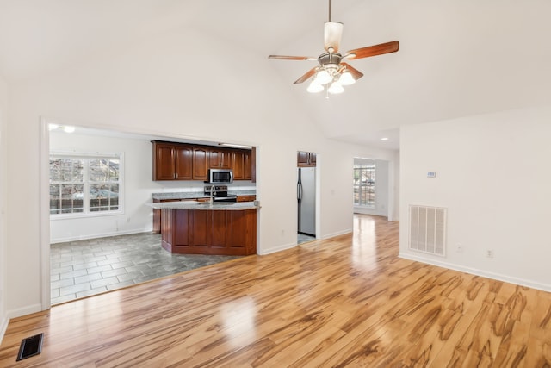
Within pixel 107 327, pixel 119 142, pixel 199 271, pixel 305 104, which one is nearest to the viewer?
pixel 107 327

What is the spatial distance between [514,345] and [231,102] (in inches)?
171

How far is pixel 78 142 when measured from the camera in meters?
5.64

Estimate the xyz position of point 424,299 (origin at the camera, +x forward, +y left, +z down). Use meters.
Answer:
(2.91, -1.76, 1.36)

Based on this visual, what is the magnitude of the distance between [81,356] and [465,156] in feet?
16.8

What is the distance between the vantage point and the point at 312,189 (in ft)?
19.2

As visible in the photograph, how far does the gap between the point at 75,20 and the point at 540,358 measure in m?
4.38

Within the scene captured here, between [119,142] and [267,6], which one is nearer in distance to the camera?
[267,6]

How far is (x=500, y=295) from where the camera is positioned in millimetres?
3025

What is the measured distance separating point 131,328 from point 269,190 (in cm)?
294

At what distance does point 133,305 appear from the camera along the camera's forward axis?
2760mm

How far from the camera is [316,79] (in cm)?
244

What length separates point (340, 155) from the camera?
6.12 metres

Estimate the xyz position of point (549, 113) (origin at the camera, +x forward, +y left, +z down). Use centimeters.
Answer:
(312, -349, -90)

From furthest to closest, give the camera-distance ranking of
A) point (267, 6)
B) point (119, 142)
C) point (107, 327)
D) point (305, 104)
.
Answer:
point (119, 142) → point (305, 104) → point (267, 6) → point (107, 327)

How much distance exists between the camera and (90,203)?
589 cm

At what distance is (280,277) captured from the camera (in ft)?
11.6

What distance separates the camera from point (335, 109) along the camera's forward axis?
4.74m

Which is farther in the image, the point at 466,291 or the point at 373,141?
the point at 373,141

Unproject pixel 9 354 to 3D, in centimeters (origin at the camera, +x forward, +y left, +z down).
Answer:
(198, 214, 138)

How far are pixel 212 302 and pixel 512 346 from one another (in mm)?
2841

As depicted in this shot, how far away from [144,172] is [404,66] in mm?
6228

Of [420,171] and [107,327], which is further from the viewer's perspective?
[420,171]
